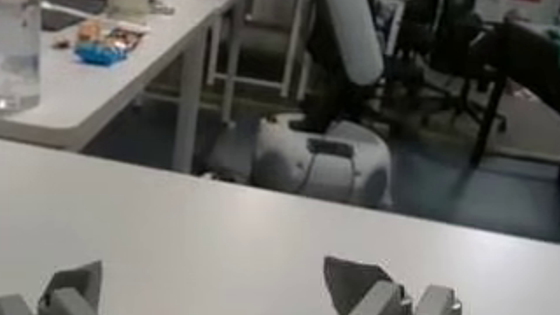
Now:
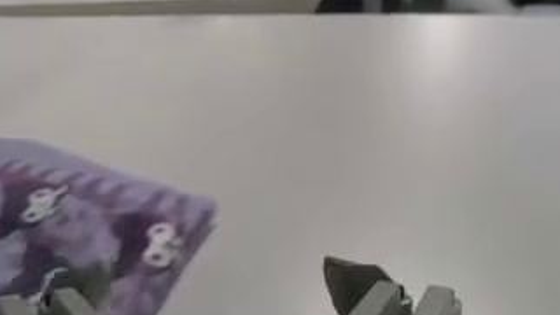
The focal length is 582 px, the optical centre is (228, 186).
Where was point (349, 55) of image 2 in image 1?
[74, 199]
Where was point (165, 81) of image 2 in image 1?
out of view
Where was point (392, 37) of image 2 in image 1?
[121, 188]
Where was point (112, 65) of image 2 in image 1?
out of view
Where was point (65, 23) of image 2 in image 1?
out of view
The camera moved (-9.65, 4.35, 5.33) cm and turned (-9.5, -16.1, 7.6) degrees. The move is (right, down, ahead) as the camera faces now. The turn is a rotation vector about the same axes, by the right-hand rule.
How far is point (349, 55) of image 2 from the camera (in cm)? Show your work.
In image 1: (74, 199)
Lens distortion: small
With the camera's turn undone = (74, 199) rotated by (9.5, 16.1, -7.6) degrees = (237, 112)
Disparity in x = 237 − 349 = -112 px
Pixels from centre = 237 − 228 = 9 px
Depth = (focal length × move right − pixels from centre × move ahead) / disparity = (582 × (-9.65) − 9 × 5.33) / (-112) = (-5616.3 − 47.97) / (-112) = -5664.27 / (-112) = 50.6 cm
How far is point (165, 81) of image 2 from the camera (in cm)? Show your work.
In image 1: out of view, so can't triangulate
Estimated depth ≈ 50.9 cm
